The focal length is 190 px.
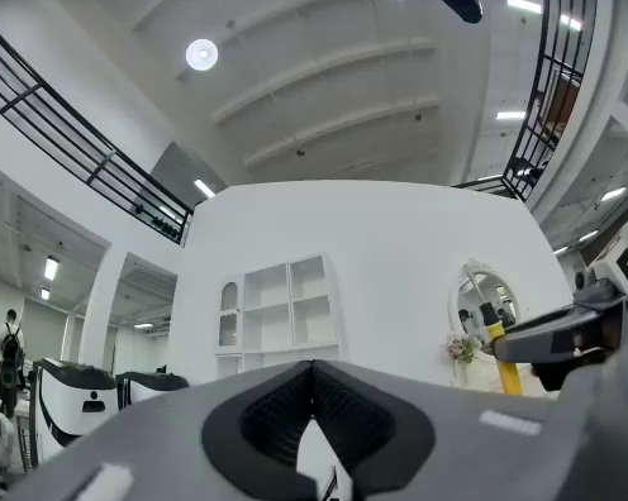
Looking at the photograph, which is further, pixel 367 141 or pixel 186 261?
pixel 367 141

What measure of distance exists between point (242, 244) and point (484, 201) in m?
2.494

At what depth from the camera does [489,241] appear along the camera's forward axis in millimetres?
1238

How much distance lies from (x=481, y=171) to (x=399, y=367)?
585.1 cm

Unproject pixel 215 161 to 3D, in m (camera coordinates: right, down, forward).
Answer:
(-2.249, -2.107, 3.992)

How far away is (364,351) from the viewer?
3.853 feet

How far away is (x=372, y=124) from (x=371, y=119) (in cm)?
16.7

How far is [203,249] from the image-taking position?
7.648ft

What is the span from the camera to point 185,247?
8.379ft

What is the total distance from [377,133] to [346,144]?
0.928 m

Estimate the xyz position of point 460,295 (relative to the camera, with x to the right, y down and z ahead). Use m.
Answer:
(1.064, 0.306, 1.164)

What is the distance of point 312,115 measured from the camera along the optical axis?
440.5cm

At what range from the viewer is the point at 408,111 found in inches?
166.08

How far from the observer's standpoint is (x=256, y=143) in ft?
15.753

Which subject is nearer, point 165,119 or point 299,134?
point 165,119

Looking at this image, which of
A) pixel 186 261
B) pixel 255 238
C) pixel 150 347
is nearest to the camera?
pixel 255 238

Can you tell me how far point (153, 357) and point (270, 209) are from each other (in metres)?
6.310

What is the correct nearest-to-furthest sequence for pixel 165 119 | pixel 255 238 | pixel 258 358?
pixel 258 358, pixel 255 238, pixel 165 119

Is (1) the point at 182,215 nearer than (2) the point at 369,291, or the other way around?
(2) the point at 369,291

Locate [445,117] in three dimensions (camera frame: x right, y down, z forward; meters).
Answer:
(3.597, -3.800, 4.192)

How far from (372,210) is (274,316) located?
51.14 inches

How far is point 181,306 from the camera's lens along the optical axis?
1.989 m

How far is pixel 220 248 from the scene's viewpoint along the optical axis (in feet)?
7.201
